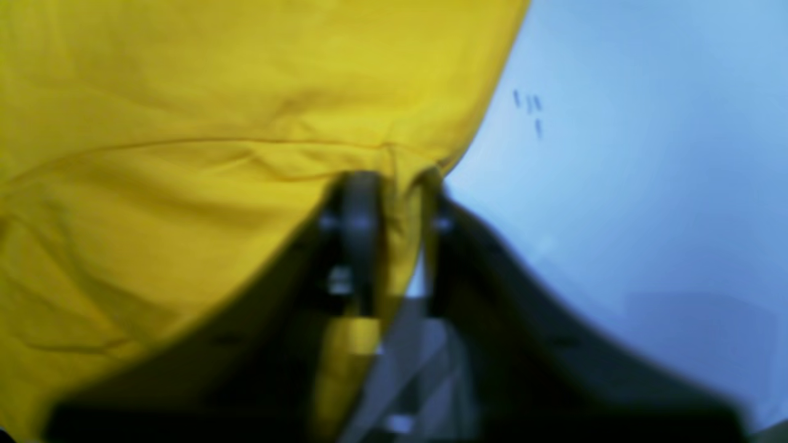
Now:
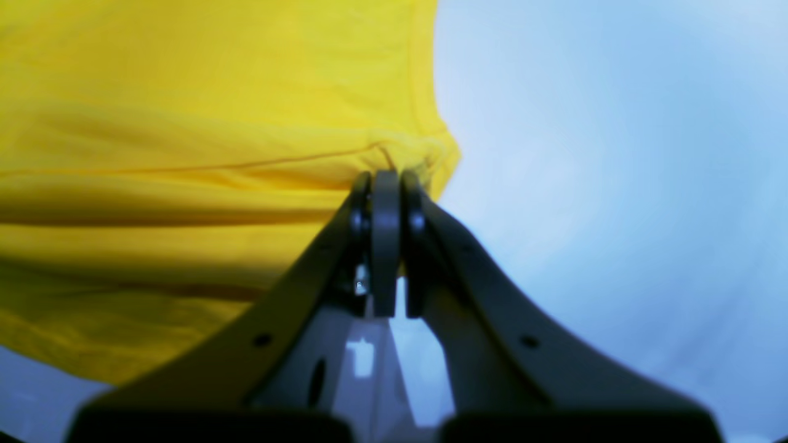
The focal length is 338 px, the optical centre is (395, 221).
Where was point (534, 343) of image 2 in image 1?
on the gripper
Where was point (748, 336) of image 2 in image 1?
out of view
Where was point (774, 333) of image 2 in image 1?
out of view
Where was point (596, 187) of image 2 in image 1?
out of view
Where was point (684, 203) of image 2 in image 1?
out of view
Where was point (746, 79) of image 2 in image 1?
out of view
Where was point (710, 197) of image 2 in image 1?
out of view
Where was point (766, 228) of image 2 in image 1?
out of view
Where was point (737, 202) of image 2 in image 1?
out of view
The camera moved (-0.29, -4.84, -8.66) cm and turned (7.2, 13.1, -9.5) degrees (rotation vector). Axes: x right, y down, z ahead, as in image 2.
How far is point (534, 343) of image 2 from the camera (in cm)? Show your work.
Same point in image 1: it moves with the camera, so can't triangulate
Depth ≈ 5.5 cm
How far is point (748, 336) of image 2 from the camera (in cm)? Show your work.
Same point in image 1: out of view, so can't triangulate
Depth ≈ 23.5 cm
